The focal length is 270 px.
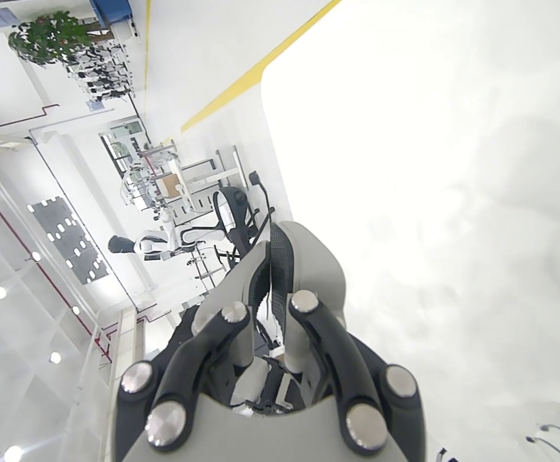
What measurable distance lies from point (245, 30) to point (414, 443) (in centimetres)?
205.3

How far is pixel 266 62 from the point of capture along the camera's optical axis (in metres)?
1.580

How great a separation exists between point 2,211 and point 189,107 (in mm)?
5052

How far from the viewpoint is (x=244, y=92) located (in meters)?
1.966

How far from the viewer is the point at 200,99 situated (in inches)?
116.02

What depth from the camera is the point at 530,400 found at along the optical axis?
0.240m

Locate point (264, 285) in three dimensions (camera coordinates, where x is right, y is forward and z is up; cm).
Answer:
(-0.7, 11.4, -2.4)

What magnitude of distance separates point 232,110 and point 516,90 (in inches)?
94.82

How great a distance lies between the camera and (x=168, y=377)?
0.065 meters

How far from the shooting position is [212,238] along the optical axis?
3045 millimetres

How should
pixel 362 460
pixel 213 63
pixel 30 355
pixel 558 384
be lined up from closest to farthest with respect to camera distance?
pixel 362 460 → pixel 558 384 → pixel 213 63 → pixel 30 355

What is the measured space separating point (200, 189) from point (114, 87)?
4.140m

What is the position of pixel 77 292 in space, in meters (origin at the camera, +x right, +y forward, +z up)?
(-4.762, 5.894, -1.446)

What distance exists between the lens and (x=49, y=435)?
12.765ft

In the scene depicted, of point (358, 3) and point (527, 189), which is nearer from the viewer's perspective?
point (527, 189)

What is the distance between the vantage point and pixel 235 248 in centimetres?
270.9

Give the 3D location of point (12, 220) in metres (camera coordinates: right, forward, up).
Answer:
(-5.665, 5.317, 0.203)

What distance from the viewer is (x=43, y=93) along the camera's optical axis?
5.011 metres

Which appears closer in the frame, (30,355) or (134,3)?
(134,3)

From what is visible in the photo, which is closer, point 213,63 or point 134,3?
point 213,63

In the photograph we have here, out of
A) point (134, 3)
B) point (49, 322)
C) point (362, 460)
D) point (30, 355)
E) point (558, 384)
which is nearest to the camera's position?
point (362, 460)

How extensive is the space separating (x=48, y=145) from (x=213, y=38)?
5639 mm

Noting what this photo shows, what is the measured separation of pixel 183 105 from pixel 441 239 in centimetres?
414.1
